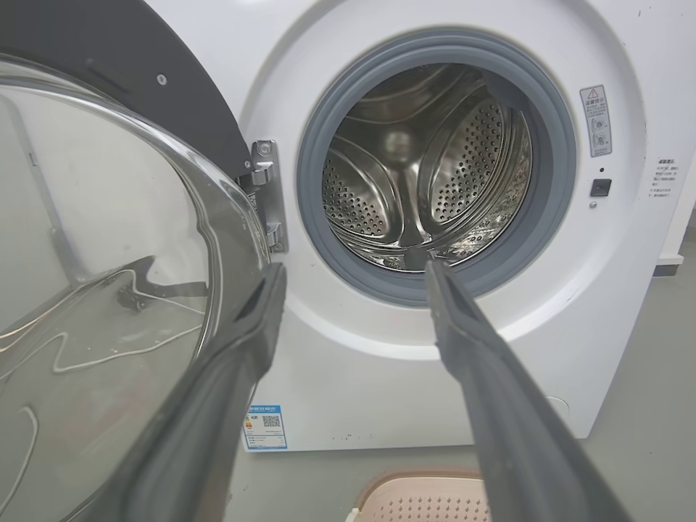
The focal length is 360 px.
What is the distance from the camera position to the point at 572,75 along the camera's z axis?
37.0cm

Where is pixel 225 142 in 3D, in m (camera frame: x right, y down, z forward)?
(-0.115, -0.111, 0.334)

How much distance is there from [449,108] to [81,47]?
2.149 feet

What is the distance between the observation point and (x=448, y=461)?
0.630 metres

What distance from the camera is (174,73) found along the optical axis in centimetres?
27.4

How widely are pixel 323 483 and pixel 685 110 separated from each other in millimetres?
736

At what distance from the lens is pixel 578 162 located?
417 mm

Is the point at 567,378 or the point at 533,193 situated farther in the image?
the point at 567,378

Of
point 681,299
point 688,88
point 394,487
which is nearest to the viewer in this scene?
point 688,88

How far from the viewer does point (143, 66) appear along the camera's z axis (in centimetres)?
25.2

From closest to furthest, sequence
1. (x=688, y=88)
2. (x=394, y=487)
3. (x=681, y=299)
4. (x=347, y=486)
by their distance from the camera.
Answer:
(x=688, y=88)
(x=394, y=487)
(x=347, y=486)
(x=681, y=299)

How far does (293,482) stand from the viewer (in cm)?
62.2

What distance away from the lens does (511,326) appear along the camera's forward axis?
0.519m

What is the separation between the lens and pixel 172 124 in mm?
280

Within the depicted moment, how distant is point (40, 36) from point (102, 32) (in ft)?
0.125

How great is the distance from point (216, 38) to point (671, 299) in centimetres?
134.1

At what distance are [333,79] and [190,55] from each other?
15.4 centimetres

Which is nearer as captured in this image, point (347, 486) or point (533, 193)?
point (533, 193)

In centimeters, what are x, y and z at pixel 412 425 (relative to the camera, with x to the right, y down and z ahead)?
(10.8, 27.8, 60.2)

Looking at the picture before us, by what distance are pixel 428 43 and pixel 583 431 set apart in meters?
0.679

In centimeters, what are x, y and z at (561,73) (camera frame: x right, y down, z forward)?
(23.5, -20.6, 37.0)

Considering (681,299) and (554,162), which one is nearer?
(554,162)

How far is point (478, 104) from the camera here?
693mm
